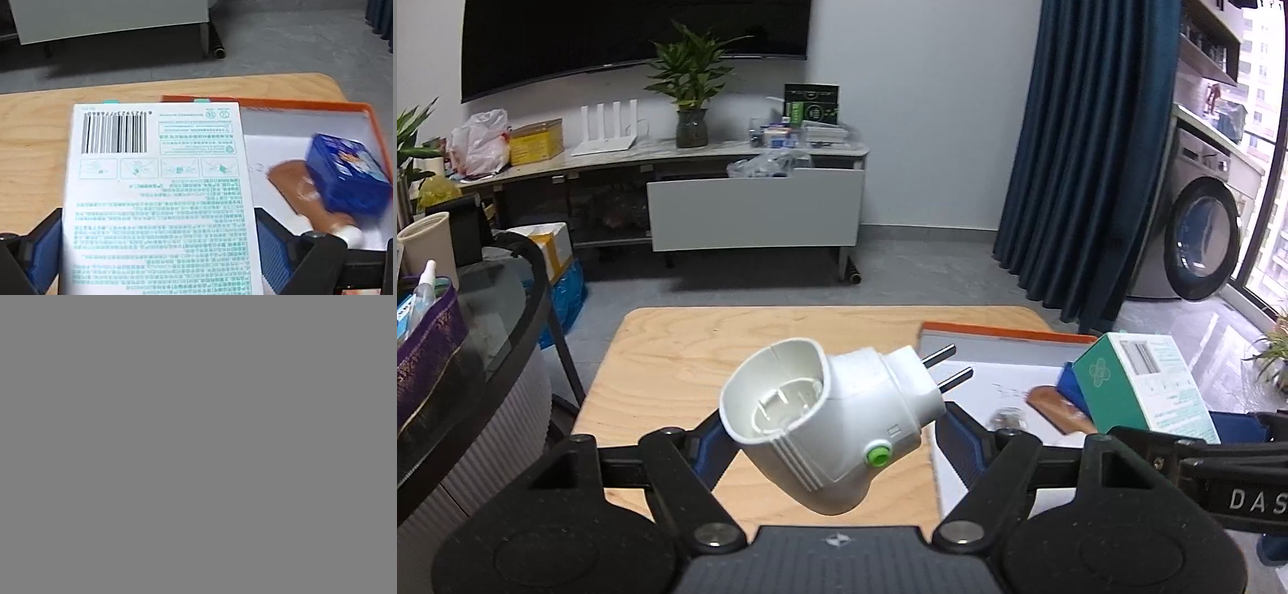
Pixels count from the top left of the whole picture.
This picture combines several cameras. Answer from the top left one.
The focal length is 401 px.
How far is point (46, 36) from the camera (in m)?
1.231
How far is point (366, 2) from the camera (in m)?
1.643
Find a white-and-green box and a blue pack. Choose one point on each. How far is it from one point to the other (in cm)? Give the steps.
White-and-green box: pixel (157, 217), depth: about 11.3 cm
Blue pack: pixel (349, 179), depth: about 29.7 cm
Gap across the image: about 15.6 cm
Depth gap = 29.7 - 11.3 = 18.4 cm
Total distance = sqrt(gap across the image^2 + depth gap^2) = sqrt(15.6^2 + 18.4^2) = 24.1 cm
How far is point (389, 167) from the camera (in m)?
0.317
